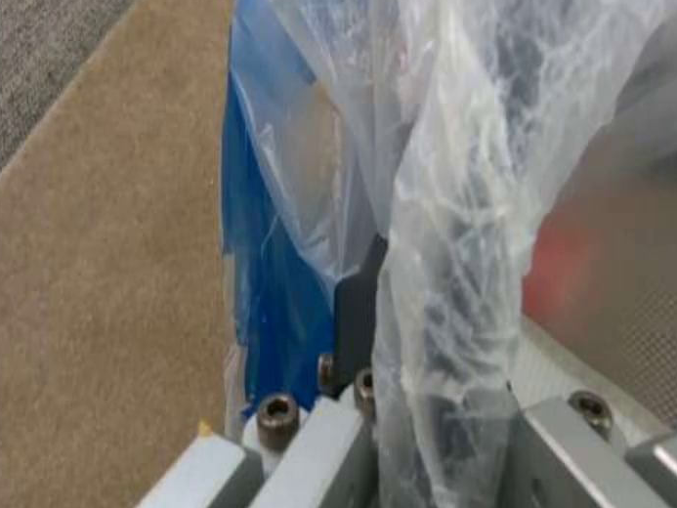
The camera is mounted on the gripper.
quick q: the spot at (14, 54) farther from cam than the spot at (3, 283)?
Yes.
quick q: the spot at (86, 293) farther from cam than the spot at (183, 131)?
No.
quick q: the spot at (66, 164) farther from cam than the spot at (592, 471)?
Yes.
